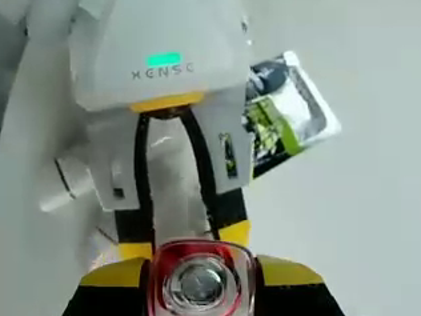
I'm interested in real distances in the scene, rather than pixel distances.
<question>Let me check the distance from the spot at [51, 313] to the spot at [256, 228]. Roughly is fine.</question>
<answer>9 inches.</answer>
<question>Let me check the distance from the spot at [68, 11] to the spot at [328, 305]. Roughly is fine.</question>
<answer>5 inches.</answer>
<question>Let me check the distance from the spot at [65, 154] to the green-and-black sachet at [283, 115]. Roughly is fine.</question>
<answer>9 inches.</answer>
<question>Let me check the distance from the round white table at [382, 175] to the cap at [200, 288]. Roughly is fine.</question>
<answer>12 inches.</answer>
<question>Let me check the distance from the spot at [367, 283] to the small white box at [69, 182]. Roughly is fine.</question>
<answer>13 inches.</answer>
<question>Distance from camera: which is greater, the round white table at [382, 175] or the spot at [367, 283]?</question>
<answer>The round white table at [382, 175].</answer>
